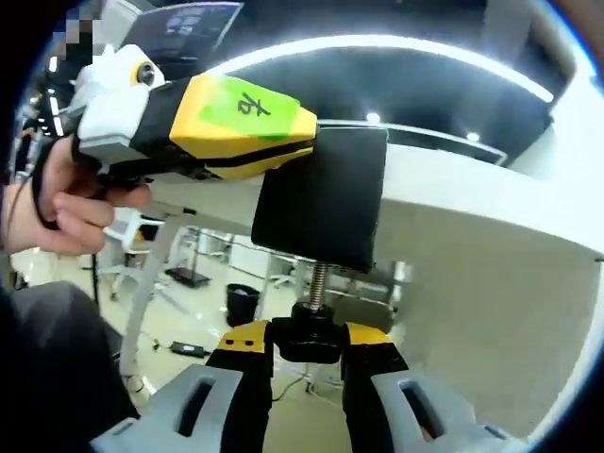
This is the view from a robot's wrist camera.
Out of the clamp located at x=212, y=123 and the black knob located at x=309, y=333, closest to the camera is the clamp.
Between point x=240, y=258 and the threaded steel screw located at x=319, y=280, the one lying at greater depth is point x=240, y=258.
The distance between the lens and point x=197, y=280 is 168.4 centimeters.
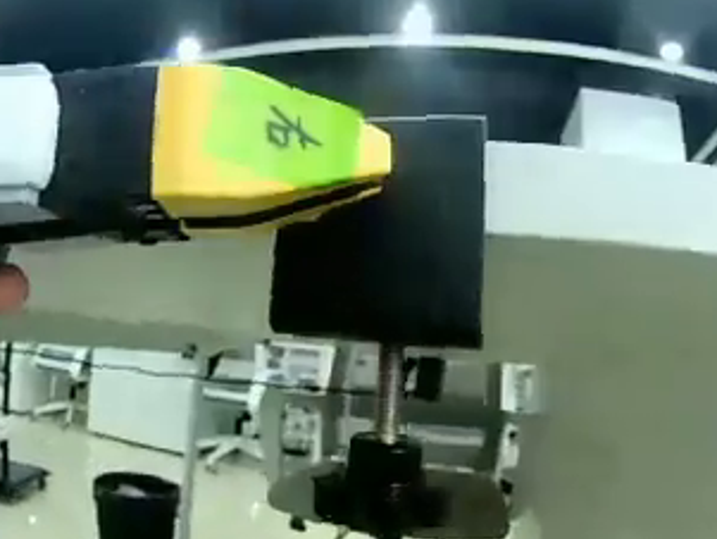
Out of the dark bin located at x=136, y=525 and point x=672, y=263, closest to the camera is point x=672, y=263.
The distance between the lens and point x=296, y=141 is 9.5 centimeters.
